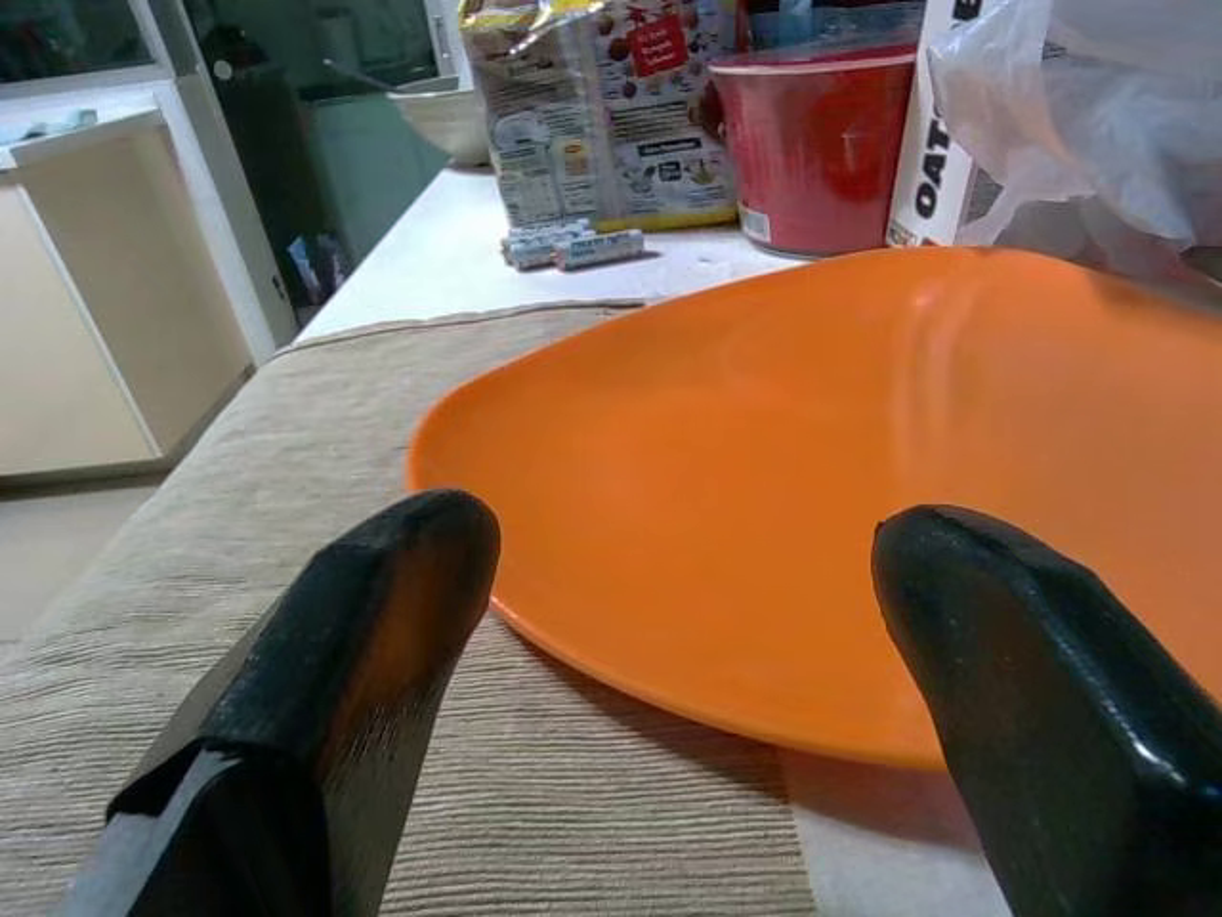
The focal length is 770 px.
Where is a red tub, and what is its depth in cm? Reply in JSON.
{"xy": [812, 119], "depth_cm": 32.4}
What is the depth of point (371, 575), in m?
0.075
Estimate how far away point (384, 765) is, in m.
0.073
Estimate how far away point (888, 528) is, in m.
0.102
